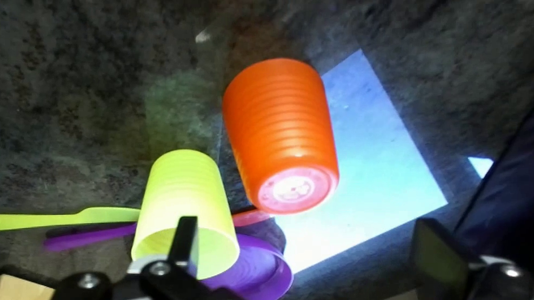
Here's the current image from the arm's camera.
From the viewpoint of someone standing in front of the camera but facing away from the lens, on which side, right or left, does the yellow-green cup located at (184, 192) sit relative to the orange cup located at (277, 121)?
left
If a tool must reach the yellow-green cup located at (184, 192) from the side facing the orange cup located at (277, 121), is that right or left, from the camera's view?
right
